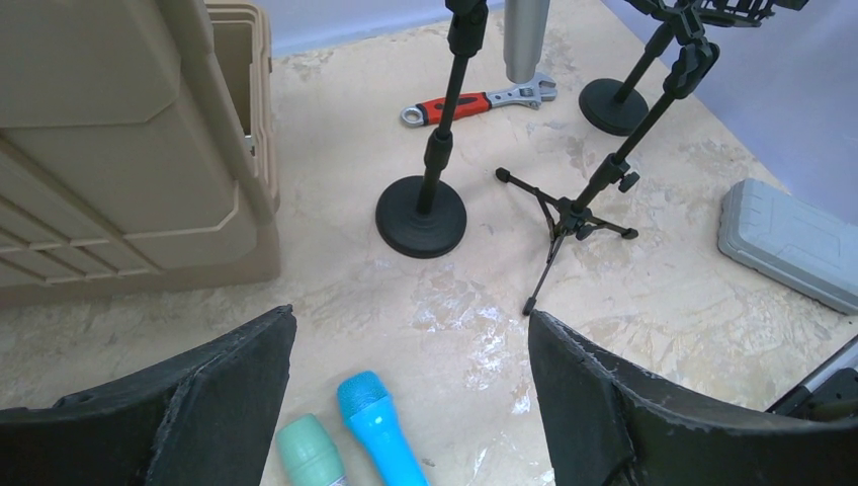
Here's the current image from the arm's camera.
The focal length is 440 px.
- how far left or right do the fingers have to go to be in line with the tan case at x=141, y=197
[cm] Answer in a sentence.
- The TCP must translate sideways to align with the tan case at x=141, y=197, by 11.9 cm left.
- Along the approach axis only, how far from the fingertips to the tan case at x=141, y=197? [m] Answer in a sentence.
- The remaining forward travel before the fingers are even with the tan case at x=141, y=197 is 0.059 m.
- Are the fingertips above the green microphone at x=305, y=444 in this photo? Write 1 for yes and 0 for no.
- 1.
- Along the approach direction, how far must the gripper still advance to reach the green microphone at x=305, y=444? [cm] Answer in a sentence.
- The approach depth from the fingertips to the green microphone at x=305, y=444 is about 3.7 cm.
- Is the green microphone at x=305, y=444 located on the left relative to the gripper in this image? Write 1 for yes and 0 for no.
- 1
